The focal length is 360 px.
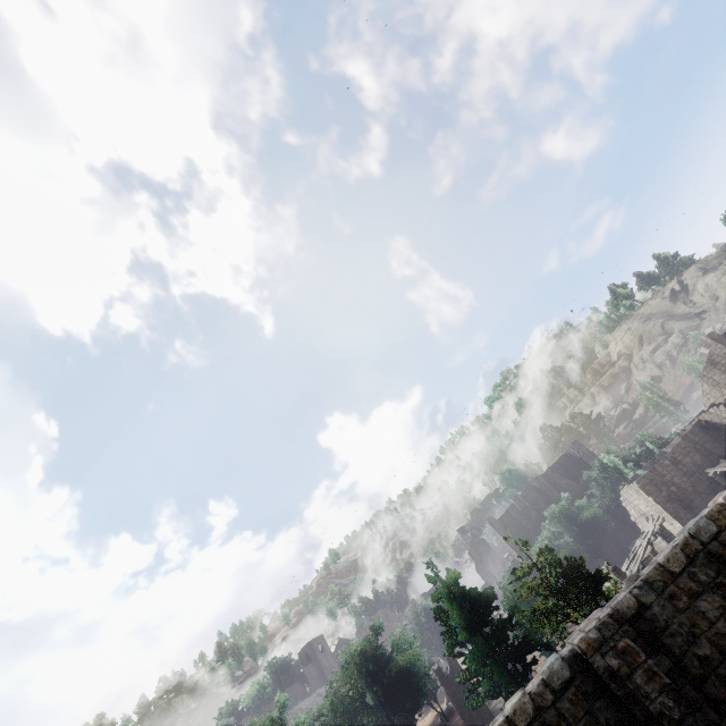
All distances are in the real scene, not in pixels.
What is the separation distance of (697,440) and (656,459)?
31.3ft

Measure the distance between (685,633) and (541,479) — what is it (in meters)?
51.5

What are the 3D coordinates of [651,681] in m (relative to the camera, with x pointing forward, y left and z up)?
(7.73, -6.15, -6.78)

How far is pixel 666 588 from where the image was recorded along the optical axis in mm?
8844

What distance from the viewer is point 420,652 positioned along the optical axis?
114 ft

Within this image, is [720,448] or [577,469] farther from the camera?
[577,469]

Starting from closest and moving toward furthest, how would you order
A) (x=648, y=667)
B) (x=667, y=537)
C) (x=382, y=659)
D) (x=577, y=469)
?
(x=648, y=667)
(x=667, y=537)
(x=382, y=659)
(x=577, y=469)

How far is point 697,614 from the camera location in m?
8.47

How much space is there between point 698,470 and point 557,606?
28.3 meters

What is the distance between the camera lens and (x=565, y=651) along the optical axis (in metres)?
8.79

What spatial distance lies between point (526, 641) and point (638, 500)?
2115cm

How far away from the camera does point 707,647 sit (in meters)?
8.15

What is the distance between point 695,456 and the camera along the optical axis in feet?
109

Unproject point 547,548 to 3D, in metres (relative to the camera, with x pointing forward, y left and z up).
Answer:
(16.67, -8.47, -8.52)

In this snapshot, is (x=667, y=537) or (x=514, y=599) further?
(x=514, y=599)

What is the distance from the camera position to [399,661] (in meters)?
34.5

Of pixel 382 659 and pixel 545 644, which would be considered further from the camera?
pixel 382 659

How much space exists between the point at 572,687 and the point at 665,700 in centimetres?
173

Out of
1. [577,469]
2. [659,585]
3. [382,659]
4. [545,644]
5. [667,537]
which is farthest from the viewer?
[577,469]

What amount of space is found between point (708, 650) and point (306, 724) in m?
34.1

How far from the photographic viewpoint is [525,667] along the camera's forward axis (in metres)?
20.4

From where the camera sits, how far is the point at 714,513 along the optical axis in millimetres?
9422

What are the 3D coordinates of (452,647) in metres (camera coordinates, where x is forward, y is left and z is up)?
(22.70, -5.57, -17.77)
